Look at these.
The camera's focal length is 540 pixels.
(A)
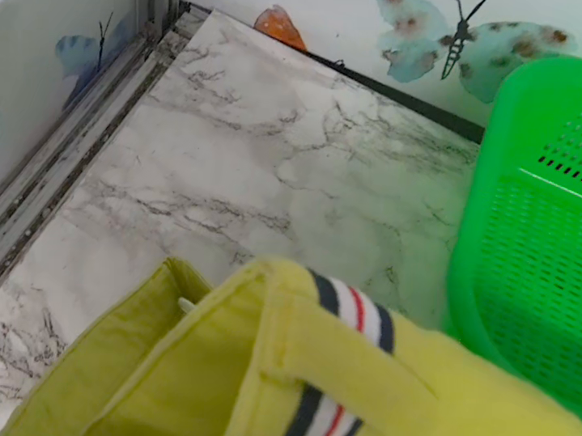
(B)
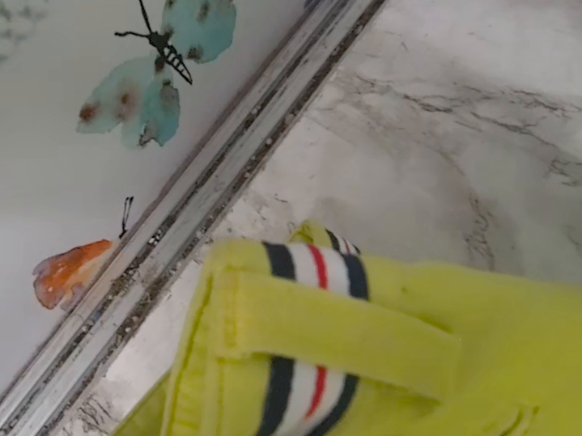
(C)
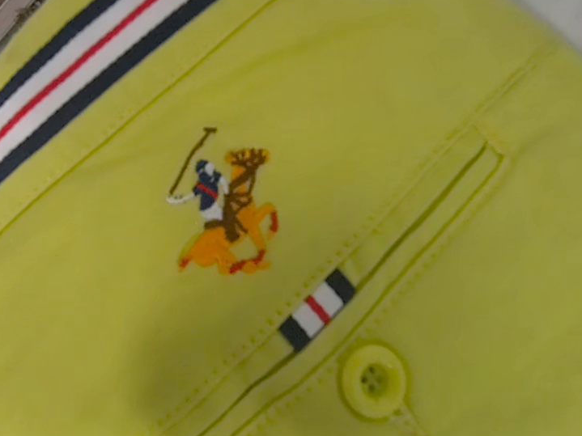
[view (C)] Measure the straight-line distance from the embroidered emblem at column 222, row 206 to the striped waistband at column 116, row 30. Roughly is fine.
65mm
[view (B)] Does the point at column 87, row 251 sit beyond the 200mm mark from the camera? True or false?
True
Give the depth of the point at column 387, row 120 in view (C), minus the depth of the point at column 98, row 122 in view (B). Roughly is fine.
-157mm
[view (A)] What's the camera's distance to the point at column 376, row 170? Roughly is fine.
497mm
